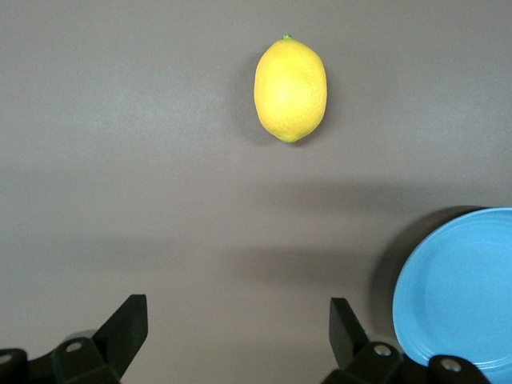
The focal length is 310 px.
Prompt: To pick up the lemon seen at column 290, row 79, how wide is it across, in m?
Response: 0.059 m

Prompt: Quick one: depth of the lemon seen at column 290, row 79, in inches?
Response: 9.6 in

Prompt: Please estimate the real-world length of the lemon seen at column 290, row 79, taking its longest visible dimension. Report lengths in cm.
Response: 8.8 cm

